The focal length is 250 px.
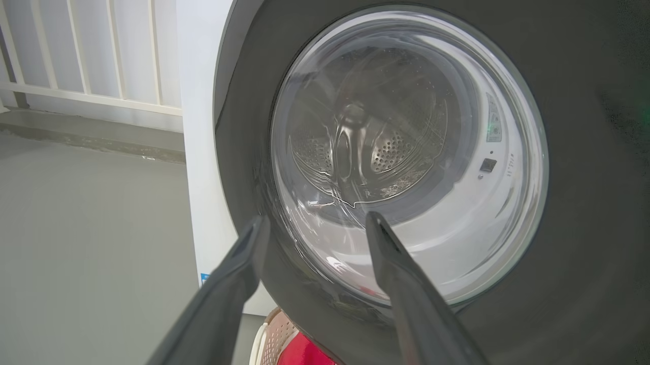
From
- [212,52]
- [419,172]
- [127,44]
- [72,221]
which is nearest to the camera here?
[212,52]

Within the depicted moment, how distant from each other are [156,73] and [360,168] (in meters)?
1.014

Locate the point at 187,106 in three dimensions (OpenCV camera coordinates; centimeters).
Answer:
(-19.1, -9.8, 34.4)

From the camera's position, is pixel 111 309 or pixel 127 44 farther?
pixel 127 44

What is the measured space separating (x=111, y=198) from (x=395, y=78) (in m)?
1.026

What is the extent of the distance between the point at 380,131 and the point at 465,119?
0.123 meters

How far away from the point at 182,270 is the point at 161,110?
30.44 inches

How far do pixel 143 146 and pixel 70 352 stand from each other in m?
0.865

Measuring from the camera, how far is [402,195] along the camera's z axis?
436mm

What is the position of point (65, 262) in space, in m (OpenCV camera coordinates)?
(-0.669, 0.221, 0.612)

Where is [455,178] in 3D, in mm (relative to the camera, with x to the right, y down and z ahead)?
(214, 2, 407)

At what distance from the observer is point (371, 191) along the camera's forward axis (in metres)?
0.438

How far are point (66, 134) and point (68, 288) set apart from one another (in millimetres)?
869

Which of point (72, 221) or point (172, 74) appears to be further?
point (172, 74)

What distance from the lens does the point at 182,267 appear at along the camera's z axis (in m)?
0.657

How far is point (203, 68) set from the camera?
319 mm

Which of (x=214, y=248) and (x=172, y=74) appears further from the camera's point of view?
(x=172, y=74)

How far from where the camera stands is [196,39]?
301 millimetres

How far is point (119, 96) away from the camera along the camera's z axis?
1.049 metres

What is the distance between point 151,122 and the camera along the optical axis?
1158 millimetres

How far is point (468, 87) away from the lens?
340 mm

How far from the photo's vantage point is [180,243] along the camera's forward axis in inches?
28.96

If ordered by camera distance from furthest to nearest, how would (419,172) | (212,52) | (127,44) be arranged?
1. (127,44)
2. (419,172)
3. (212,52)
